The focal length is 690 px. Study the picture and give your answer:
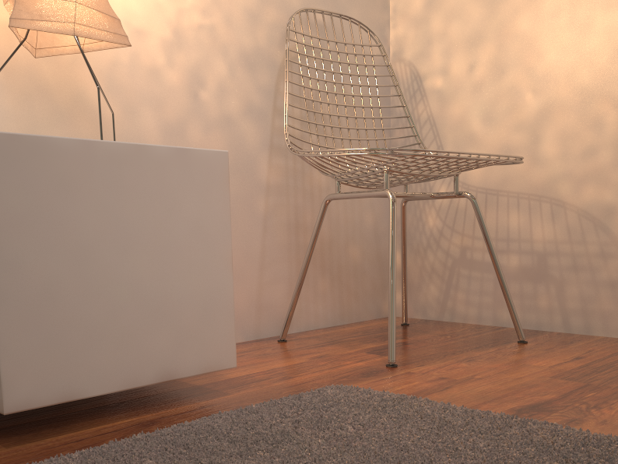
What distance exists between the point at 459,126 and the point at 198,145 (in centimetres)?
82

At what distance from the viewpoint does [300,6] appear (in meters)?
2.02

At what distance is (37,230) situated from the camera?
3.29 ft

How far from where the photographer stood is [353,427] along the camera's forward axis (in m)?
0.96

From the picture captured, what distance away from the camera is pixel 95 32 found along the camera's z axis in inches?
50.7

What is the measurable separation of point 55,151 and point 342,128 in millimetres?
1039

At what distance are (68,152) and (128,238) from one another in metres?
0.16

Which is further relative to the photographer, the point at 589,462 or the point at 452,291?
the point at 452,291

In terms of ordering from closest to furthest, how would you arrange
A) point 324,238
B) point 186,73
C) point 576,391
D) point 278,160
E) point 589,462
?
point 589,462, point 576,391, point 186,73, point 278,160, point 324,238

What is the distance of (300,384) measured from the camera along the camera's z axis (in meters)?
1.32

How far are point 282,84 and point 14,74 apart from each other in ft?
2.40

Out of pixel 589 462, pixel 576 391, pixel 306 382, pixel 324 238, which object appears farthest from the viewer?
pixel 324 238

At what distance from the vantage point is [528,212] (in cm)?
195

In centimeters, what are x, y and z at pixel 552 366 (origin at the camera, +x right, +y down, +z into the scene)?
(52, 29, 143)

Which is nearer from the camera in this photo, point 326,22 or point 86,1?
point 86,1

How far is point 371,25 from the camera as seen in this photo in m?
2.23

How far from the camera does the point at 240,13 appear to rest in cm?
186

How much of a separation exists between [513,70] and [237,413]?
4.55ft

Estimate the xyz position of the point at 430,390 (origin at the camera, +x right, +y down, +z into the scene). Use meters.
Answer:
(0.23, 0.29, 1.25)

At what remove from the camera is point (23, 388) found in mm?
978

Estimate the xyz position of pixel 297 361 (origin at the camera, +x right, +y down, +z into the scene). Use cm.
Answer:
(-3, 30, 155)

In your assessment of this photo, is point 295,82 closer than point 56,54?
No

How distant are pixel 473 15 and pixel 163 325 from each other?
142 cm
